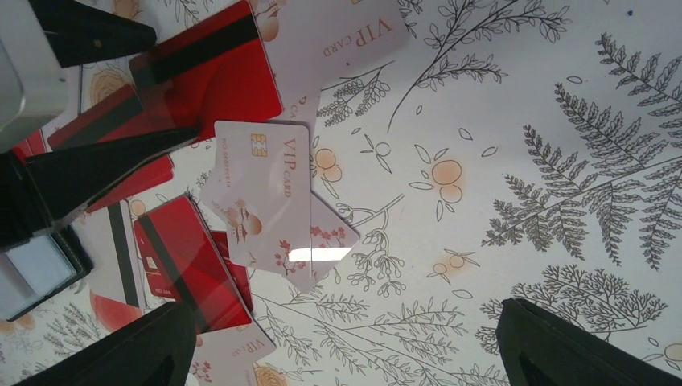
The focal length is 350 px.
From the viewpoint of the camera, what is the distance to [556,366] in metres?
0.07

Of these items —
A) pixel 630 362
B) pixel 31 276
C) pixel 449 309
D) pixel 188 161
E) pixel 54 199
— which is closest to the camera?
pixel 630 362

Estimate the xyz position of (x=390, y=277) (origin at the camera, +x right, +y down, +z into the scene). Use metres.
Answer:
(0.025, 0.042, 0.178)

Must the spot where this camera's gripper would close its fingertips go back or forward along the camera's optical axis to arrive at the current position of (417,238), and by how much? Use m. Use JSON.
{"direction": "forward", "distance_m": 0.071}

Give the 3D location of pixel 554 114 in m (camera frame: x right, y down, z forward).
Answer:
(0.082, -0.031, 0.132)

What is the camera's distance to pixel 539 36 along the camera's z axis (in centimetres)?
12.6

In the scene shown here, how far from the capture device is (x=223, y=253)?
0.21 meters

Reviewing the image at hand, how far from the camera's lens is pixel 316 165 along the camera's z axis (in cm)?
17.2

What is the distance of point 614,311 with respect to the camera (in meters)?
0.15

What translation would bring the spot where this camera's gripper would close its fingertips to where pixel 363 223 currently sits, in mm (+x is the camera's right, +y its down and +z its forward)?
(9, -20, 78)

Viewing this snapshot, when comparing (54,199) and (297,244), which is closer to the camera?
(54,199)

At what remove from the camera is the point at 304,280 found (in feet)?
0.64

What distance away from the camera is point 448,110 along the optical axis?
0.14 meters

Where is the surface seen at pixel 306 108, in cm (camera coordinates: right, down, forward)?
(-1.7, -4.2, 16.4)

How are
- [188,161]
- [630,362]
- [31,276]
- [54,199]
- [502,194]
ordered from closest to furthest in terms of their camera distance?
[630,362] → [54,199] → [502,194] → [188,161] → [31,276]

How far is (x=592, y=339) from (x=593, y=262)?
0.10m

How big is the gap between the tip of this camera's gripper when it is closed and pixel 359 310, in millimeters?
99

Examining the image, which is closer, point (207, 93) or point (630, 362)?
point (630, 362)

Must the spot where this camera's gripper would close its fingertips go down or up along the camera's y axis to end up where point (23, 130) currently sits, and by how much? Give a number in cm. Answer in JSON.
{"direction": "up", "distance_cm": 4.9}

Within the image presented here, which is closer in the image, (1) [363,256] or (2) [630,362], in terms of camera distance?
(2) [630,362]

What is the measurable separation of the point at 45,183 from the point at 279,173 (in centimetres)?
9.4

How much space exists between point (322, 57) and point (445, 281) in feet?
0.39

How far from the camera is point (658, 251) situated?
135mm

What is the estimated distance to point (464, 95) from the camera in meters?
0.14

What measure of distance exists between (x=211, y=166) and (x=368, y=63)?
0.10m

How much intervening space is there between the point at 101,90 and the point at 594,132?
25.2cm

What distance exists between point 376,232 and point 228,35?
0.12m
